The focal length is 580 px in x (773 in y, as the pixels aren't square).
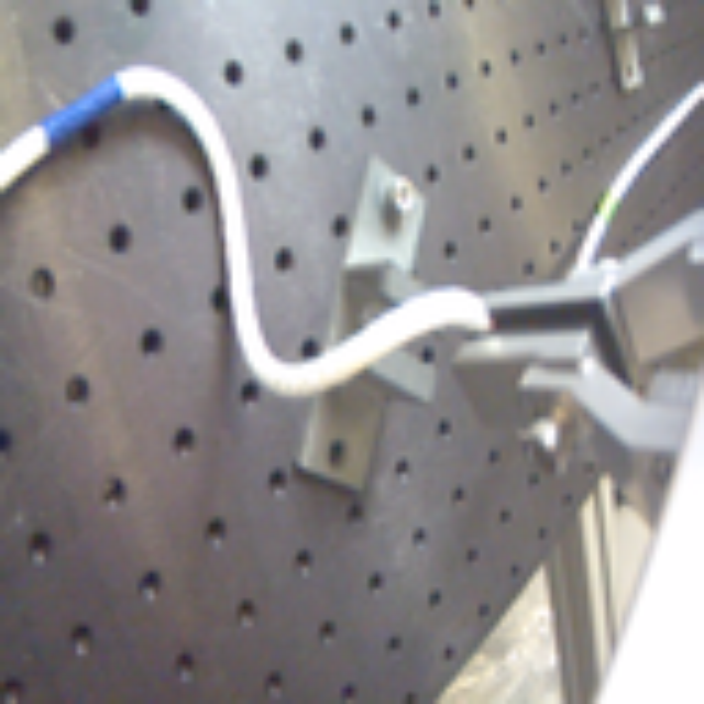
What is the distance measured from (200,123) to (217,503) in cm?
9.0

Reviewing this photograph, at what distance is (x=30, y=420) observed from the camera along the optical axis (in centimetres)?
14.4

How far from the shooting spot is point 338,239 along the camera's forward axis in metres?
0.206

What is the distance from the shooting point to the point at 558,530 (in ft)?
0.984

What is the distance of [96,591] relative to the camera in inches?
6.13

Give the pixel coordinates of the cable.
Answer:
[239, 294]

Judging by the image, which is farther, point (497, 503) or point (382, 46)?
point (497, 503)

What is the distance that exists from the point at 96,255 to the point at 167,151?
0.033 m

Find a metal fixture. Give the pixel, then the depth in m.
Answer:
[382,288], 0.184 m

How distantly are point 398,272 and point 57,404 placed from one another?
0.109m

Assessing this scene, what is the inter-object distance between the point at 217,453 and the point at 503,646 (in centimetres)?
40.8

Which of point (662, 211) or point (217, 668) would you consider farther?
point (662, 211)

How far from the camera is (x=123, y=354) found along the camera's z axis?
0.526 ft

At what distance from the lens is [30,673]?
0.143 meters

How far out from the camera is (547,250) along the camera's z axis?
0.933 ft

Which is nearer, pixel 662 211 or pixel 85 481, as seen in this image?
pixel 85 481

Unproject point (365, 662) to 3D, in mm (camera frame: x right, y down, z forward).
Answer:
(3, 93, 220)

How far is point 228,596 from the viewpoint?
183 millimetres

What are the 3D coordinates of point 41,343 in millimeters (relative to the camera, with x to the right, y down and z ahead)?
(-88, -3, 145)
